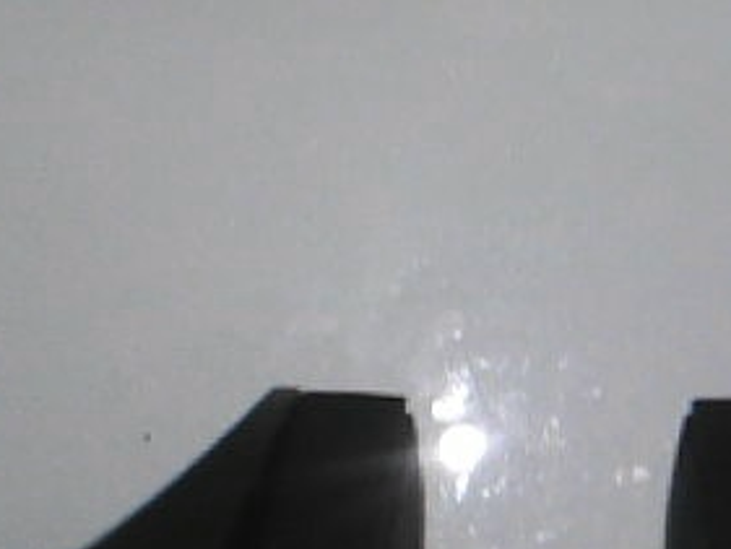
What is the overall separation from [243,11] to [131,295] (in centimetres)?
11.7

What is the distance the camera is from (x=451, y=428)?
32.6 cm

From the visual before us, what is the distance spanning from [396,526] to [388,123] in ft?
0.988

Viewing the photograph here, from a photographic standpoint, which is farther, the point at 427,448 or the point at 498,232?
the point at 498,232

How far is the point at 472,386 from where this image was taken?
33.2 centimetres

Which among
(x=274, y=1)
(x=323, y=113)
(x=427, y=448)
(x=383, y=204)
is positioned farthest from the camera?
(x=274, y=1)

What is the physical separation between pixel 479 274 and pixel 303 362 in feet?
0.175

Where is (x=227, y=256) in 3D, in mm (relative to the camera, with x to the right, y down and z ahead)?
(-39, -5, 372)

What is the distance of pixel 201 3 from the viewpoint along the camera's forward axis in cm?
44.0

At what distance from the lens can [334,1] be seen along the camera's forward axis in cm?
43.1

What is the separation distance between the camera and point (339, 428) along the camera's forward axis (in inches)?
4.42

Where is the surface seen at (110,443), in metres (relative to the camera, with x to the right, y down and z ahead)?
(-0.063, 0.042, 0.341)

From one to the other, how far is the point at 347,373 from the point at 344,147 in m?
0.081

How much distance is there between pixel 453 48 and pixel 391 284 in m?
0.095

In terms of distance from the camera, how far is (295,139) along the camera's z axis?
1.299ft

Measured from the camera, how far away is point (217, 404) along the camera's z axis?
1.124ft

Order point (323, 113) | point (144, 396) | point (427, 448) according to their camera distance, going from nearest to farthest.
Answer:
point (427, 448) → point (144, 396) → point (323, 113)

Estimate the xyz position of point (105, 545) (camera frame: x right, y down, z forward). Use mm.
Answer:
(-17, 18, 92)

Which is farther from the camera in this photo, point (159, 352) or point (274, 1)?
point (274, 1)

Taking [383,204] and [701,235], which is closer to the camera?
[701,235]

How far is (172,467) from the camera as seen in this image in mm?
334

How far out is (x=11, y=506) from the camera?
1.099ft

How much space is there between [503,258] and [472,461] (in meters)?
0.063
